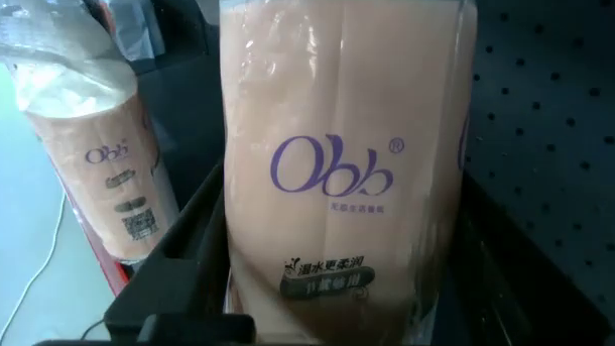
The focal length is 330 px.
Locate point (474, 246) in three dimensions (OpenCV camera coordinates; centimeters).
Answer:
(4.2, 1.9, 8.3)

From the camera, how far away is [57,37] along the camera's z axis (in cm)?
24.6

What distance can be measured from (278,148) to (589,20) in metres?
0.249

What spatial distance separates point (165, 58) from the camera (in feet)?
2.111

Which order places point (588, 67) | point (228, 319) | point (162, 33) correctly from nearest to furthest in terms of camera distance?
point (228, 319), point (588, 67), point (162, 33)

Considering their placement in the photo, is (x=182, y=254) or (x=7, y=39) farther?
(x=7, y=39)

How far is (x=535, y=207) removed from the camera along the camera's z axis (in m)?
0.288

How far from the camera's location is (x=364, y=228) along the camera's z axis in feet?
0.259

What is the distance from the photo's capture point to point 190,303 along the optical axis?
66 millimetres

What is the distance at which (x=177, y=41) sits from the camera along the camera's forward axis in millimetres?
672

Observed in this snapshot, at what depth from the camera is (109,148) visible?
232mm

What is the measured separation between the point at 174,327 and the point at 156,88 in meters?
0.602

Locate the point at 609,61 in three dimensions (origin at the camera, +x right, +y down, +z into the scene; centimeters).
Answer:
(19.6, -7.3, 21.2)

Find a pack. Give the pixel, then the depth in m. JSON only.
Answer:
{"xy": [88, 163], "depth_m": 0.233}

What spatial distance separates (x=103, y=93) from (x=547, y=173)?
1.126 feet

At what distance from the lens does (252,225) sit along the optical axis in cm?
8.0

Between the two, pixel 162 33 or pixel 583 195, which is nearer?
pixel 583 195

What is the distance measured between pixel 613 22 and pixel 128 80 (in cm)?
32.3
